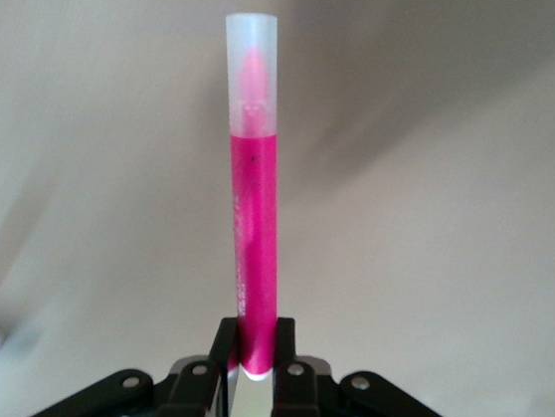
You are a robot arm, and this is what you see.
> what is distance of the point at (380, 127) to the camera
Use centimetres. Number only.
20.5
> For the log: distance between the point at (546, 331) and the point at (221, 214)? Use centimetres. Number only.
32.8
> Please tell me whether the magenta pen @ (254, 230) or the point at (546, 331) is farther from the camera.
point at (546, 331)
